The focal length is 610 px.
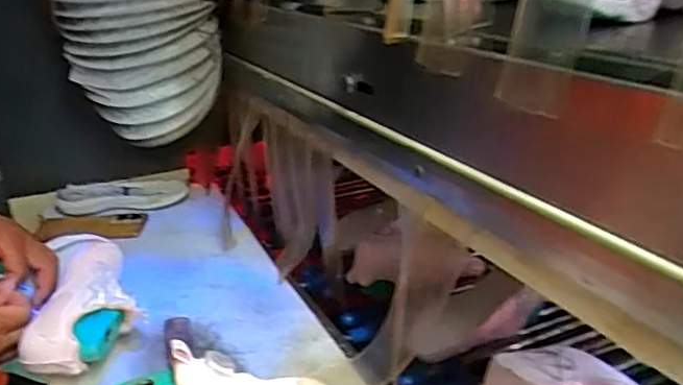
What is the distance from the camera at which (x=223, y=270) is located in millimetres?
791

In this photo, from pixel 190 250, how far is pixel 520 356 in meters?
0.481

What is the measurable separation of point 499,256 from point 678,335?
135 millimetres

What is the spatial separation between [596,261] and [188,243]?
654 millimetres

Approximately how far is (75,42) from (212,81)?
18.7 centimetres

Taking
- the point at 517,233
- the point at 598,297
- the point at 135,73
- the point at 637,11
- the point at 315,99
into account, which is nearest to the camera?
the point at 598,297

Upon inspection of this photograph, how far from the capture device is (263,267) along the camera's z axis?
79.5cm

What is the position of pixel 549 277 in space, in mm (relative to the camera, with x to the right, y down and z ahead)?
(126, 52, 375)

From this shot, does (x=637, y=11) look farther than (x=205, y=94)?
No

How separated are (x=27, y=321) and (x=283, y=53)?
2.010 feet

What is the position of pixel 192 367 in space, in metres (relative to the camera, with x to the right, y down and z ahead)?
(-0.112, 0.132, 0.447)

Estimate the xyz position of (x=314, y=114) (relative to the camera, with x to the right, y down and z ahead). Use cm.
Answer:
(-3.0, -8.6, 67.4)

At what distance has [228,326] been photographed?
0.677 metres

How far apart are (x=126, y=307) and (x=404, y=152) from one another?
33.5cm

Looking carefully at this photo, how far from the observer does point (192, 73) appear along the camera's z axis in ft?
2.799

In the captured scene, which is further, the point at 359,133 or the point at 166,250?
the point at 166,250

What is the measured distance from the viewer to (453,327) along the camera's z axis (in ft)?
2.220

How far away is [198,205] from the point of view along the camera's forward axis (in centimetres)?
99.9

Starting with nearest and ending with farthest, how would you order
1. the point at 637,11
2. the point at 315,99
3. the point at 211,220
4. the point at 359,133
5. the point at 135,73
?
the point at 637,11
the point at 359,133
the point at 315,99
the point at 135,73
the point at 211,220

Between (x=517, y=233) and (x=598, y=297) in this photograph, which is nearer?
(x=598, y=297)

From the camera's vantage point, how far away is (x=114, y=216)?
3.090ft

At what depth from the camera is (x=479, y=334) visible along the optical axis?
2.241ft

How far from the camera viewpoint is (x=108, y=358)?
62.7 centimetres
